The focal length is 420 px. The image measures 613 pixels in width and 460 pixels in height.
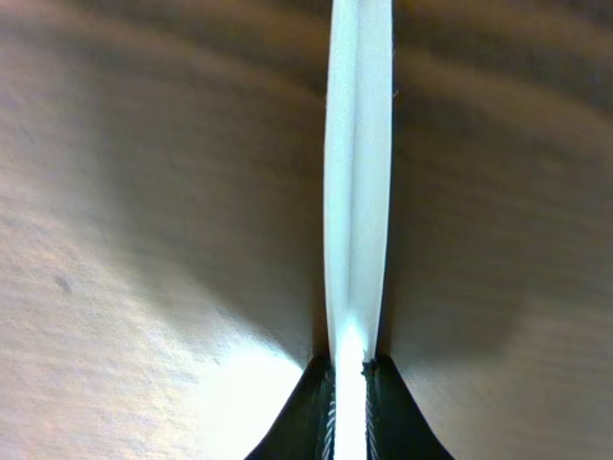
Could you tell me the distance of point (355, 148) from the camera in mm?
71

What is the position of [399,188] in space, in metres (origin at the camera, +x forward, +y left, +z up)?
(0.075, -0.017, 0.008)

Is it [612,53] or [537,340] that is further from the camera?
[537,340]

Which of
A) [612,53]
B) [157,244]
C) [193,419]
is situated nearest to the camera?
[612,53]

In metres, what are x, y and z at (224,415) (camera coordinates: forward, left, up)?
(0.105, 0.020, -0.046)

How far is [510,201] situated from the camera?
0.07 m

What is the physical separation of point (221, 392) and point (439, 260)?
61 millimetres

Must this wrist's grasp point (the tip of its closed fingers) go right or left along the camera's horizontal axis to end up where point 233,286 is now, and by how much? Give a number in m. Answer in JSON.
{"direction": "left", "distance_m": 0.023}

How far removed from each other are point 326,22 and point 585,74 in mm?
43

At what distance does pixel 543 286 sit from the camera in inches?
3.23

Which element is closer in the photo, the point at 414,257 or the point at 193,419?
the point at 414,257

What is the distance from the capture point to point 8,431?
0.11 metres

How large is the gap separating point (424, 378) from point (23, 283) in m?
0.09

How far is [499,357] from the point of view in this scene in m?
0.09

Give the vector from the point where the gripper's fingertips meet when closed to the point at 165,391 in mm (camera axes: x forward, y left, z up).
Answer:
(7, 42, -5)

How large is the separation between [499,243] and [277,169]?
4.5cm

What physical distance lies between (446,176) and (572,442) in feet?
0.28

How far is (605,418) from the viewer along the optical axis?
0.10 metres

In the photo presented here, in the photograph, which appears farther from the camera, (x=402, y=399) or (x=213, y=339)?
(x=213, y=339)

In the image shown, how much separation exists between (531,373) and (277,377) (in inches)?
2.36

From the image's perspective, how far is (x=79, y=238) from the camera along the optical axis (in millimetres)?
85

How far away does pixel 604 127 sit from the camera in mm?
67

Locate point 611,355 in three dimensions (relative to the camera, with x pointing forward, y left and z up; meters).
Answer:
(0.089, -0.070, -0.029)

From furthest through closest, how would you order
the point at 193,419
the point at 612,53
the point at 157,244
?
1. the point at 193,419
2. the point at 157,244
3. the point at 612,53

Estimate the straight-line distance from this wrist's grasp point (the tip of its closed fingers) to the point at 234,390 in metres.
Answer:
0.03

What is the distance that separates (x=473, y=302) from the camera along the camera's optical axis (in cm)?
8.5

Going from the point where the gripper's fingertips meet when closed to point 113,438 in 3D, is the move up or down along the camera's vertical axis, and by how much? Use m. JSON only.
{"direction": "down", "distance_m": 0.020}
